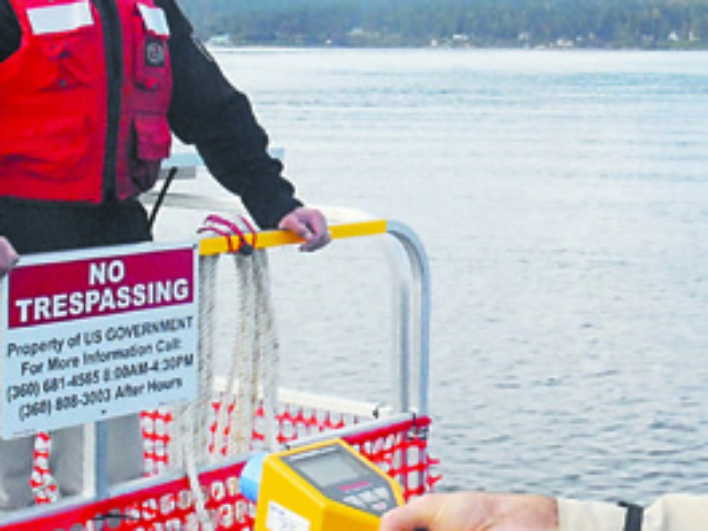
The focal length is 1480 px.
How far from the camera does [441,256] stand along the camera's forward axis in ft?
70.0

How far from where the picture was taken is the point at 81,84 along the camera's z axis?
4398mm

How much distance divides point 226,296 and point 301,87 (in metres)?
61.1

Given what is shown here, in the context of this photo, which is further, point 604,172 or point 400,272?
point 604,172

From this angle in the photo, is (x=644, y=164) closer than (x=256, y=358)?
No

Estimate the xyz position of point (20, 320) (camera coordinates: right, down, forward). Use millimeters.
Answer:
(-831, 135, 3946)

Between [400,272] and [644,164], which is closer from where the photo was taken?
[400,272]

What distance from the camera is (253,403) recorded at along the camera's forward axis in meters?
4.52

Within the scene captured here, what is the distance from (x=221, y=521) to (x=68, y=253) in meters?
1.21

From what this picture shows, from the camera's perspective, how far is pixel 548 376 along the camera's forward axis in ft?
44.5

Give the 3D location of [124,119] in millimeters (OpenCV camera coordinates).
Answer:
(-664, -434, 4516)

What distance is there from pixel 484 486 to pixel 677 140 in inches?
1363

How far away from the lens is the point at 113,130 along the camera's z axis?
4.49 m

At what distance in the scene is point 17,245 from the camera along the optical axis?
4.44 meters

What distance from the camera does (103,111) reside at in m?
4.46

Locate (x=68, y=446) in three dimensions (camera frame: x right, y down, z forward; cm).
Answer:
(-82, 53, 456)

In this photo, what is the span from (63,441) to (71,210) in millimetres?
682

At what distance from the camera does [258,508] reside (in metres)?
2.36

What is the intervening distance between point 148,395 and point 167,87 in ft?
3.36

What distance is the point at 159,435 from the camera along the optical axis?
5804 millimetres

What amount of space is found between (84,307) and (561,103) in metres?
59.9
